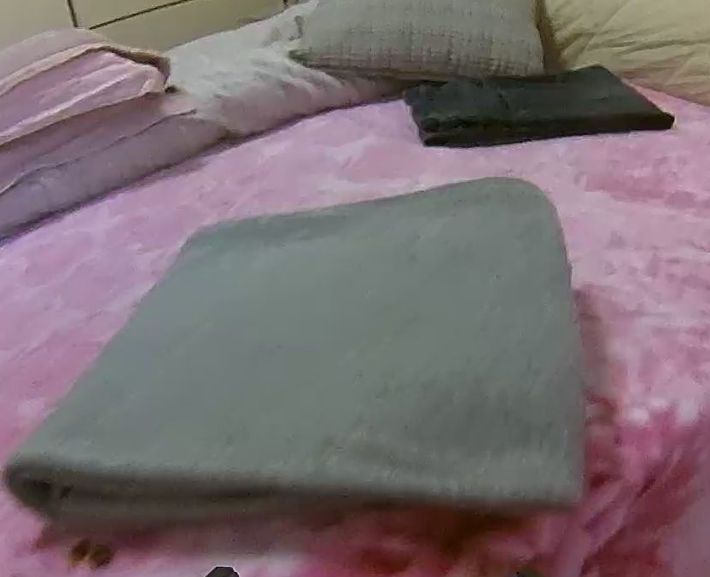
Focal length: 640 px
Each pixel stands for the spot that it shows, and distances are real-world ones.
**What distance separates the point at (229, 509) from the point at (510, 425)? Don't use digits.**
Fourteen centimetres.

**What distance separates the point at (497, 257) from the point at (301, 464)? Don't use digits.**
Eighteen centimetres.

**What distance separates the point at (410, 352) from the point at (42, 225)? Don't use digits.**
Sixty-nine centimetres.

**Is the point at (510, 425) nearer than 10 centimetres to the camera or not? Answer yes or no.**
No.

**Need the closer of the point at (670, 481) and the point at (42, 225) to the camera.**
The point at (670, 481).

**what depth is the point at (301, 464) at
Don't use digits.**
Twenty-eight centimetres.

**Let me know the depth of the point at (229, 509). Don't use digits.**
Twenty-eight centimetres.

